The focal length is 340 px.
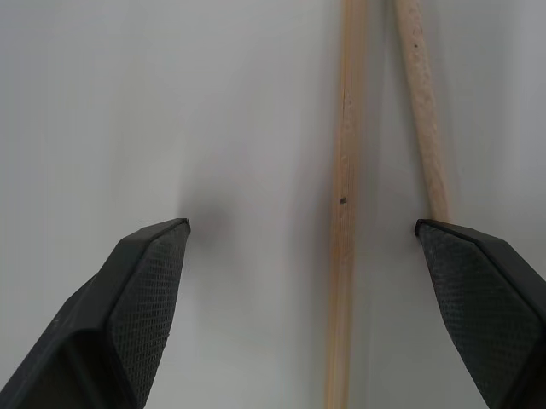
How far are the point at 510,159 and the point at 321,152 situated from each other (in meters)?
0.056

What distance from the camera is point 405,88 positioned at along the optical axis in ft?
0.325

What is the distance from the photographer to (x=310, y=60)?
10.1 centimetres

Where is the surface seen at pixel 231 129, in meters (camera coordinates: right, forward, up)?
(-0.013, 0.105, 0.023)

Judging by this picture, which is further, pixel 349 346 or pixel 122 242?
pixel 349 346

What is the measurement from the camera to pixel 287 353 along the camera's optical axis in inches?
4.16

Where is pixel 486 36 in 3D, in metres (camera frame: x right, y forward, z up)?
(0.063, 0.098, 0.050)

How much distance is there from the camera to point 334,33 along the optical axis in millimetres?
100

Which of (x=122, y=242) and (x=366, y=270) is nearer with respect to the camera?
(x=122, y=242)

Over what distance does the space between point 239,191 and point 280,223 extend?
16 millimetres

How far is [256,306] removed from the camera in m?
0.106

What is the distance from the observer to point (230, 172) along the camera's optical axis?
105 mm

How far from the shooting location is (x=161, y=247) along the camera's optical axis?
0.080m

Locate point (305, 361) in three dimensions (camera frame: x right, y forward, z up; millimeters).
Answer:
(10, 105, -49)

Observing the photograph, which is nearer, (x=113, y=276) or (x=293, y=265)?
(x=113, y=276)

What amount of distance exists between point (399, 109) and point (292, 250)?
53 millimetres

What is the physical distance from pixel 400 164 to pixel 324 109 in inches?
1.09

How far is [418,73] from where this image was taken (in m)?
0.097

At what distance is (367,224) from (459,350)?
0.039m

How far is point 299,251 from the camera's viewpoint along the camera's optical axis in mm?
104
